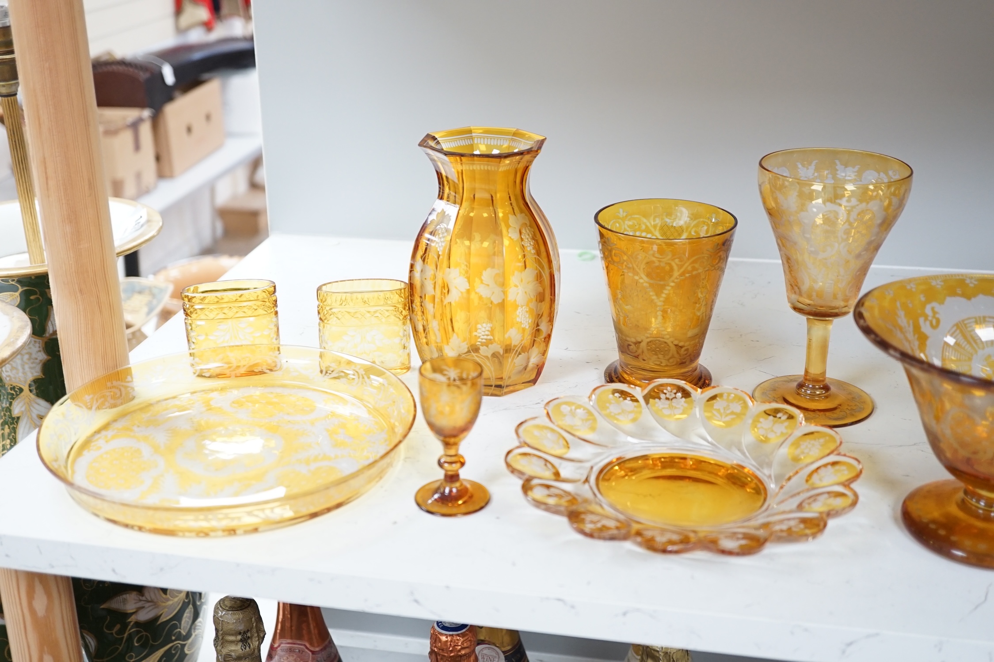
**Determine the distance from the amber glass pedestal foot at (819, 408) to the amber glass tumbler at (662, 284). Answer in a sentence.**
The segment joining the amber glass pedestal foot at (819, 408) and the amber glass tumbler at (662, 284) has a length of 127 mm.

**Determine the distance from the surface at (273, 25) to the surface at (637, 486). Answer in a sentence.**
The segment joining the surface at (273, 25) and the surface at (637, 486) has a length of 538 mm.

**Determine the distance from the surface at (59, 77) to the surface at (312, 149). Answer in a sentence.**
The segment joining the surface at (59, 77) and the surface at (312, 149) has a length of 384 mm.

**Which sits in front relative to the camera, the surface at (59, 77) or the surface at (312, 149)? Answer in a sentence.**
In the comparison between the surface at (59, 77) and the surface at (312, 149), the closer to the camera is the surface at (59, 77).

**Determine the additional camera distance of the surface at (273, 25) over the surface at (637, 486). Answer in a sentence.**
How much farther the surface at (273, 25) is than the surface at (637, 486) from the camera: 322 mm.

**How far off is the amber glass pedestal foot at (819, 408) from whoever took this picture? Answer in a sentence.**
The estimated depth of the amber glass pedestal foot at (819, 408) from the camera is 878 mm.

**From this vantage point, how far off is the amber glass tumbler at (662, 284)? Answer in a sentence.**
The amber glass tumbler at (662, 284) has a depth from the camera of 873 mm.

